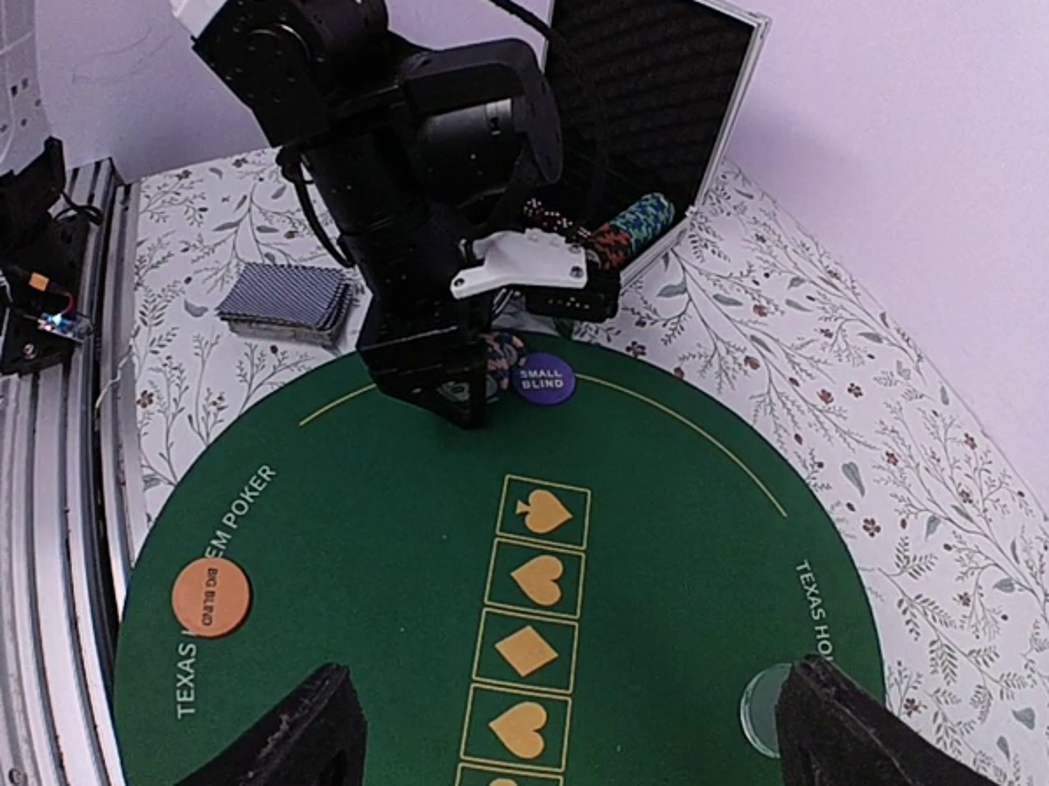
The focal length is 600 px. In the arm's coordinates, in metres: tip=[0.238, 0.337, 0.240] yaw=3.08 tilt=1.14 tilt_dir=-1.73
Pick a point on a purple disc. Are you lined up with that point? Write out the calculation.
Purple disc: pixel (543, 380)
Spot straight below the gripper: (486, 769)
Gap right in the image ≈ 0.028 m
Gap up in the image ≈ 0.261 m
Image right, in the arm's axes = (cos(yaw), sin(yaw)) = (cos(3.08), sin(3.08)) = (-0.998, 0.062)
Image up, in the arm's axes = (-sin(yaw), cos(yaw)) = (-0.062, -0.998)
Move = gap right × image right + gap up × image up = 0.028 × (-0.998, 0.062) + 0.261 × (-0.062, -0.998) = (-0.044, -0.259) m
Goal = tip + move = (0.238, 0.337) + (-0.044, -0.259) = (0.194, 0.078) m
Distance to move = √((-0.044)² + (-0.259)²) = 0.263 m
Lined up (within 0.02 m)? 0.263 ≥ 0.02, so no
